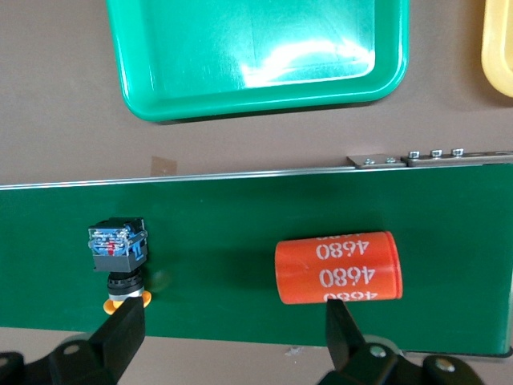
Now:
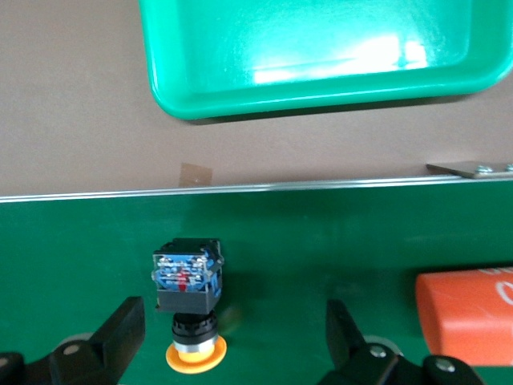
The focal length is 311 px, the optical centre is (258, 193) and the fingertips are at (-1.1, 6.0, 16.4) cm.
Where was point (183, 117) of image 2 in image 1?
[149, 119]
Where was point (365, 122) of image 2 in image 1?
[298, 122]
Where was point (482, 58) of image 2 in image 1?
[379, 73]
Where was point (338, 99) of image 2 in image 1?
[270, 105]
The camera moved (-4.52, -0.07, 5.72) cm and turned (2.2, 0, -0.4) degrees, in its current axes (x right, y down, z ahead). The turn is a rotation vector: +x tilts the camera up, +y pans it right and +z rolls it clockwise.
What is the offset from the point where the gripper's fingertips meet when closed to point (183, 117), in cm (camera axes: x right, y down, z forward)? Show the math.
Match in image 1: (149, 119)
Lens distortion: small
Without the rotation = (149, 119) rotated by (-2.2, 0, 0.4) degrees = (150, 131)
Shift in x = 150 - 183 = -33 px
Pixels from centre = 150 - 258 = -108 px
Depth = (focal length * move right - pixels from centre * move ahead) / shift = (311 * (-4.52) - (-108) * 5.72) / (-33) = (-1405.72 - (-617.76)) / (-33) = -787.96 / (-33) = 23.9 cm
Right of the camera = (x - centre x) * depth / focal length = (183 - 258) * 23.9 / 311 = -5.8 cm
Down from the camera = (y - centre y) * depth / focal length = (117 - 193) * 23.9 / 311 = -5.8 cm
From the fingertips = (right, down, depth) - fingertips = (-5.8, -5.8, 23.9) - (-1.1, 6.0, 16.4) = (-4.7, -11.8, 7.5) cm
Would closing now pinch that exact spot? no
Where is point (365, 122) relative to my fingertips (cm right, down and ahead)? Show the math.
Match in image 1: (298, 122)
Lens distortion: small
Without the rotation = (298, 122) rotated by (-2.2, 0, 0.4) degrees = (298, 135)
Shift in x = 298 - 365 = -67 px
Pixels from centre = 298 - 258 = 40 px
Depth = (focal length * move right - pixels from centre * move ahead) / shift = (311 * (-4.52) - 40 * 5.72) / (-67) = (-1405.72 - 228.8) / (-67) = -1634.52 / (-67) = 24.4 cm
Right of the camera = (x - centre x) * depth / focal length = (365 - 258) * 24.4 / 311 = 8.4 cm
Down from the camera = (y - centre y) * depth / focal length = (122 - 193) * 24.4 / 311 = -5.6 cm
From the fingertips = (right, down, depth) - fingertips = (8.4, -5.6, 24.4) - (-1.1, 6.0, 16.4) = (9.5, -11.6, 8.0) cm
Would closing now pinch that exact spot? no
